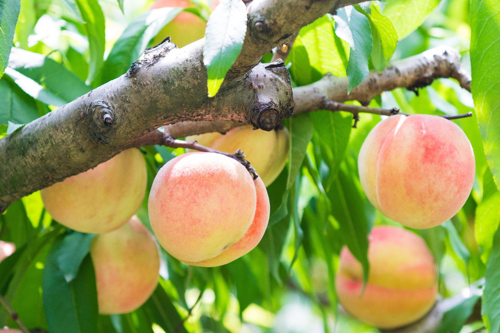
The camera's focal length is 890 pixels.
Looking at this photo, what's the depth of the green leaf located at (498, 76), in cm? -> 49 cm
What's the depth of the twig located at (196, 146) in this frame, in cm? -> 49 cm
